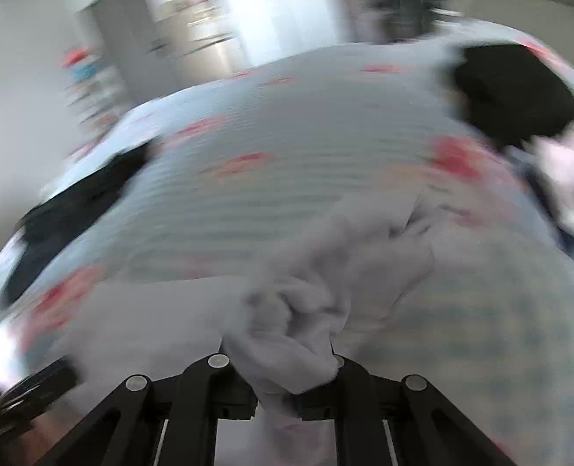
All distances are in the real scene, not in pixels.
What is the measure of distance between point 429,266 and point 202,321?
189 millimetres

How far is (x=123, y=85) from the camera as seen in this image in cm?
224.8

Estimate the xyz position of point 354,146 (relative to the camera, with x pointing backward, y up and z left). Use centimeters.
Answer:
(-33.1, 11.3, -8.9)

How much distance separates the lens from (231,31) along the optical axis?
1.679 metres

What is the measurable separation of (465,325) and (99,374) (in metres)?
0.316

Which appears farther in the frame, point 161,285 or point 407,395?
point 161,285

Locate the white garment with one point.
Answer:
[296,336]

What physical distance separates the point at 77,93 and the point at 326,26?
7.660 ft

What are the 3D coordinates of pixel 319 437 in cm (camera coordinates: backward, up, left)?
(-12.4, -12.1, -2.1)

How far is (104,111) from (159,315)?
2.842m

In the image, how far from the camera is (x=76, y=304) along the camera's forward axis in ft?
0.857

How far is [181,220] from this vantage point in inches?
13.35

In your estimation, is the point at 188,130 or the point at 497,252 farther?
the point at 188,130

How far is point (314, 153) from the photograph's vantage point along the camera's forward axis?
1.140 feet

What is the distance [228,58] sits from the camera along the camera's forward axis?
194.4 cm

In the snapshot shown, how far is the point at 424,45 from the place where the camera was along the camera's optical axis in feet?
1.966

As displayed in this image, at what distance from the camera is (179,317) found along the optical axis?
22.3cm

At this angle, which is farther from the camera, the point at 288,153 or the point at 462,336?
the point at 288,153
